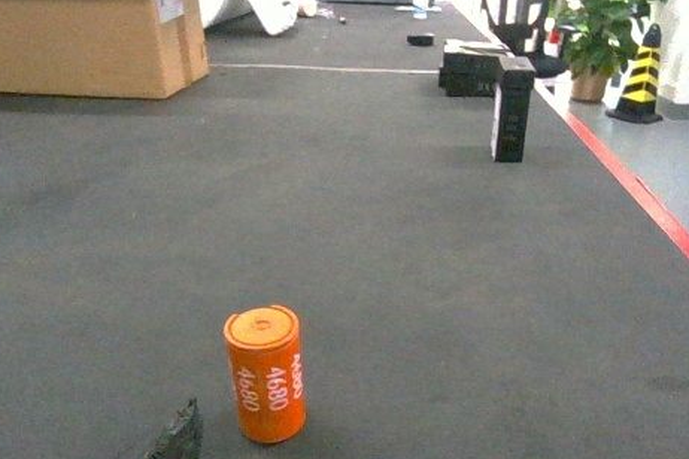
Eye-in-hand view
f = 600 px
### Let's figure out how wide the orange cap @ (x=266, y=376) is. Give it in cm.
Roughly 4.2 cm

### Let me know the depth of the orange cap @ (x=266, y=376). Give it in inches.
Roughly 14.0 in

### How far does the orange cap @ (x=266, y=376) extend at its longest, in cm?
Roughly 8.9 cm

